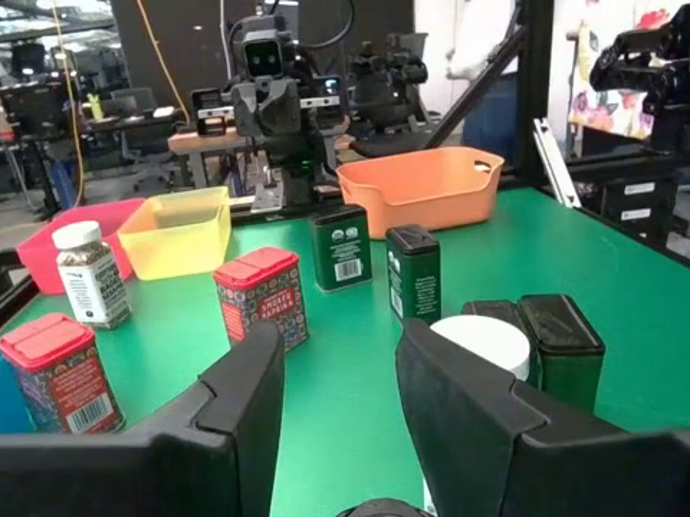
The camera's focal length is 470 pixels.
Q1. If a tape measure were stretched from the red lid at x=49, y=338 to the dark lid at x=410, y=237, which way would it unroll in the image, left or right?
A1. Right.

Q2. Of right or left, which half of the picture contains the red lid at x=49, y=338?
A2. Left.

